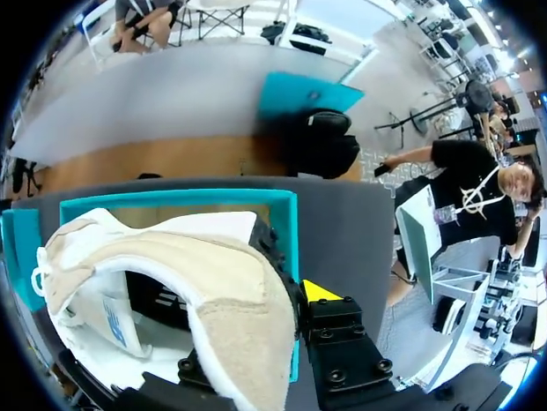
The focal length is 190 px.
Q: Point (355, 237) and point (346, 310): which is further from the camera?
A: Point (355, 237).
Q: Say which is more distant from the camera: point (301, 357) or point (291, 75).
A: Point (291, 75).
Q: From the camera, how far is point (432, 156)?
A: About 70.9 cm.
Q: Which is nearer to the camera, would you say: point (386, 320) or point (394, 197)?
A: Point (394, 197).
